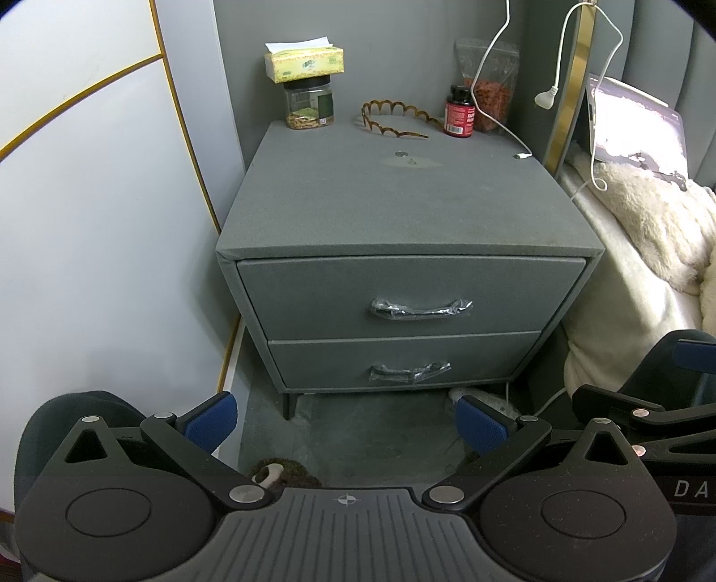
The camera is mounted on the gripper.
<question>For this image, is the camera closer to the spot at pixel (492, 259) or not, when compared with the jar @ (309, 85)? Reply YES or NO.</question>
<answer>YES</answer>
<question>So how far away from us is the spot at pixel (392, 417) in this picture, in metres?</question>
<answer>0.898 meters</answer>
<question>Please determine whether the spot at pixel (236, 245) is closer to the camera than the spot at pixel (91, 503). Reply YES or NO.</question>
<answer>NO</answer>
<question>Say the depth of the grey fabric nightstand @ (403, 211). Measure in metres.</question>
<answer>0.508 meters</answer>
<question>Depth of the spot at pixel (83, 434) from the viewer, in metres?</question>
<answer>0.070 meters</answer>
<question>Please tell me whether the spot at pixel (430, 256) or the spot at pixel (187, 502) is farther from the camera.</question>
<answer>The spot at pixel (430, 256)</answer>
